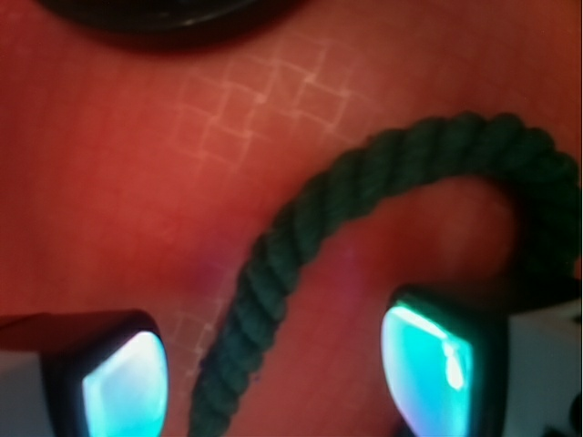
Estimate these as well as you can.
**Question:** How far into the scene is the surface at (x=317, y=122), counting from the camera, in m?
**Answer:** Roughly 0.068 m.

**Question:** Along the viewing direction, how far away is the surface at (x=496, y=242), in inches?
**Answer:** It's roughly 2.7 in from the lens.

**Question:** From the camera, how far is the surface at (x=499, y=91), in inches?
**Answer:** I'd say 2.5 in.

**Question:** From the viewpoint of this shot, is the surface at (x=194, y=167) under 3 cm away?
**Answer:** No.

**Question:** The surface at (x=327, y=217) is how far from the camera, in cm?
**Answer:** It's roughly 6.2 cm from the lens.

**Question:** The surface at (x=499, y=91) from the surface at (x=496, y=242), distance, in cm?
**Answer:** They're about 3.5 cm apart.

